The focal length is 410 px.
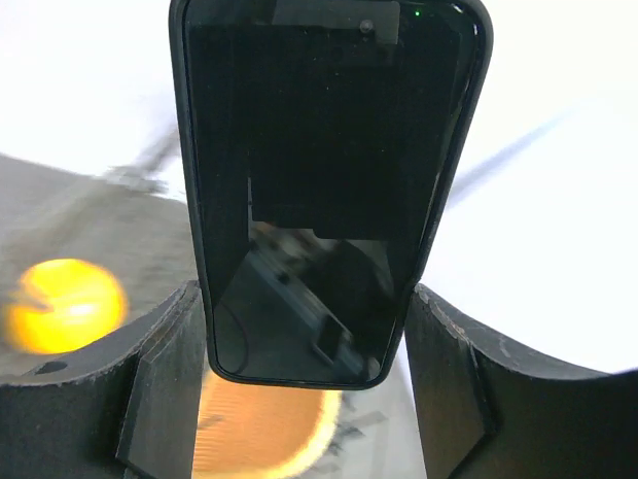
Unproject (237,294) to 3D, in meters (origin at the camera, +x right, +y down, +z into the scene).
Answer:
(-0.029, 0.019, 0.142)

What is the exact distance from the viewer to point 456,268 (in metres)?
0.97

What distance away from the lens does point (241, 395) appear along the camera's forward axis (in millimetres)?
524

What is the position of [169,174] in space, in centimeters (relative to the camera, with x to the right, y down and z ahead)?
(-26.6, -11.5, 71.5)

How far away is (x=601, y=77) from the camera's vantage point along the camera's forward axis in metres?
0.81

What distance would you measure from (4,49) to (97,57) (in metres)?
0.10

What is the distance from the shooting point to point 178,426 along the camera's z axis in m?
0.11

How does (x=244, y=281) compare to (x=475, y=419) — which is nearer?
(x=475, y=419)

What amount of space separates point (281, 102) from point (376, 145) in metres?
0.03

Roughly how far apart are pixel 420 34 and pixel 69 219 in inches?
24.30

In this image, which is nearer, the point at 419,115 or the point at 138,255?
the point at 419,115

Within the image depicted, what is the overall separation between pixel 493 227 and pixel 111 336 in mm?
948

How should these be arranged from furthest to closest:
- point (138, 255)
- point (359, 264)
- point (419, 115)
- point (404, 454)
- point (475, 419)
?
point (404, 454) → point (138, 255) → point (359, 264) → point (419, 115) → point (475, 419)

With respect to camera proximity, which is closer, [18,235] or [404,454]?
[18,235]

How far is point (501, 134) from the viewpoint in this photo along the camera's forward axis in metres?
0.93

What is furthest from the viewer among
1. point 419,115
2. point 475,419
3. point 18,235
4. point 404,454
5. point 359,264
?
point 404,454

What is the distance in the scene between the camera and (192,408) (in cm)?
12.0

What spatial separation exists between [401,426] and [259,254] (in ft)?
2.76

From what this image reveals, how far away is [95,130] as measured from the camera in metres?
0.62

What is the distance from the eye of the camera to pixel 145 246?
0.64m

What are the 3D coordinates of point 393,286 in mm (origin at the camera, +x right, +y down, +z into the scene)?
(26, 16, 140)

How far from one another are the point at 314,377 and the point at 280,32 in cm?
12.9

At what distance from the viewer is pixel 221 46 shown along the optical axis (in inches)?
3.80
